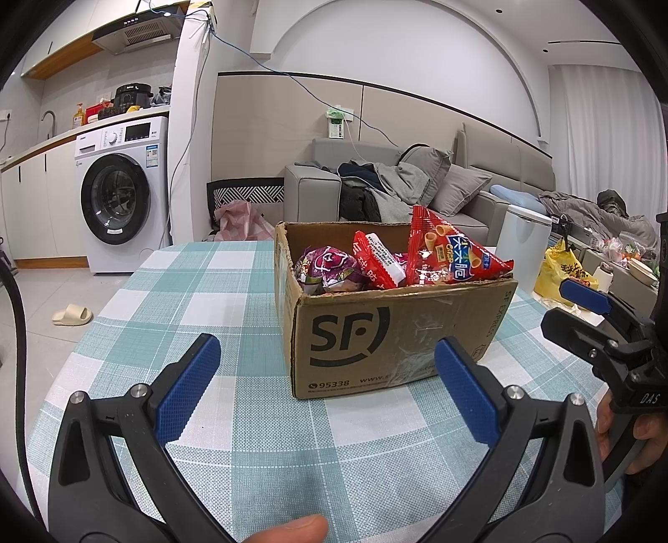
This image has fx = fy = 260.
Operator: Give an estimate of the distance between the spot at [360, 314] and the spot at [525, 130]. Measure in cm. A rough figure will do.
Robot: 343 cm
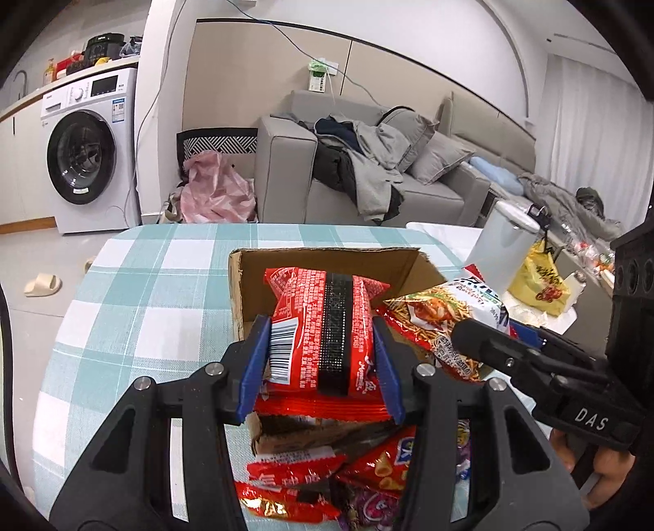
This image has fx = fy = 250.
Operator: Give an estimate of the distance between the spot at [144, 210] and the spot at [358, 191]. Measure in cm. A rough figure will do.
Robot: 112 cm
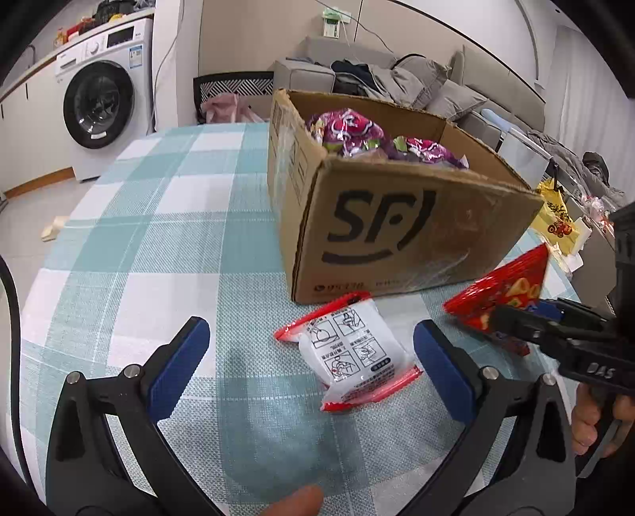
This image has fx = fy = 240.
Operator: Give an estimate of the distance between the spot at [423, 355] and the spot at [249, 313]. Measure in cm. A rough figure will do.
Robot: 11 cm
